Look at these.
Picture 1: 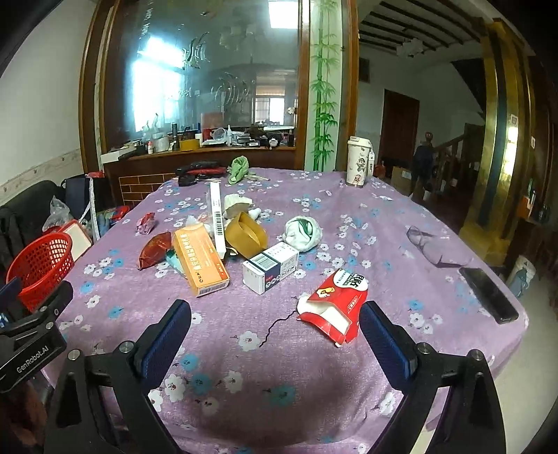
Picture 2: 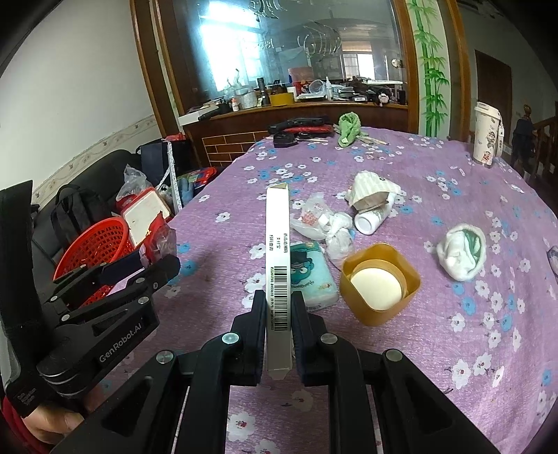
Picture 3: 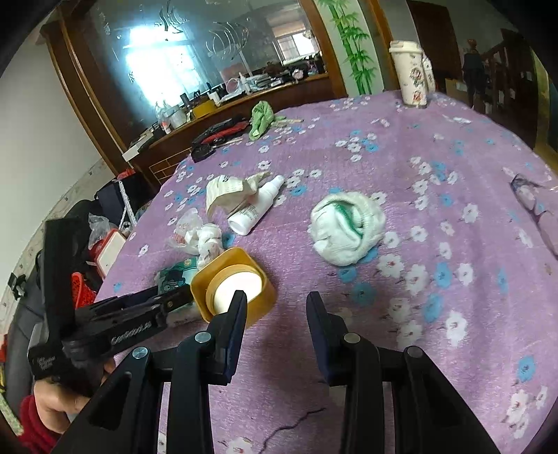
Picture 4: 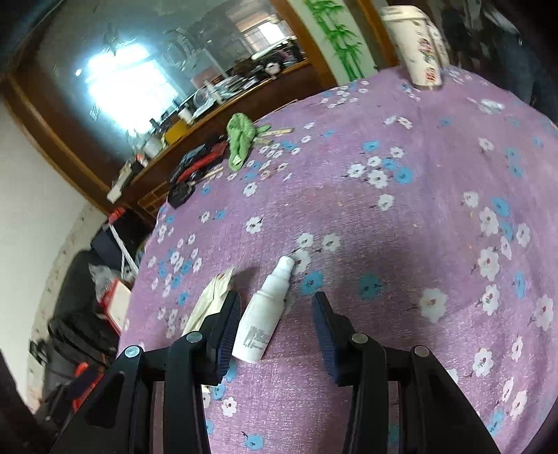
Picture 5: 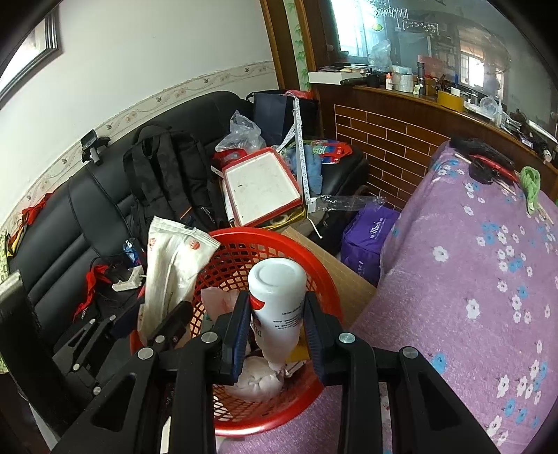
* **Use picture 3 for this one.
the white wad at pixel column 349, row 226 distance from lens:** 16.7 centimeters
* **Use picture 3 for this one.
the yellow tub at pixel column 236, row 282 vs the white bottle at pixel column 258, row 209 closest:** the yellow tub
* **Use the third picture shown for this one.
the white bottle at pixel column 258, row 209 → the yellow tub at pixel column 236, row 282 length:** 9.7 centimeters
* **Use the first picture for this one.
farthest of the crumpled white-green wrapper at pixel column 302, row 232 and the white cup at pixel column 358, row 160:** the white cup
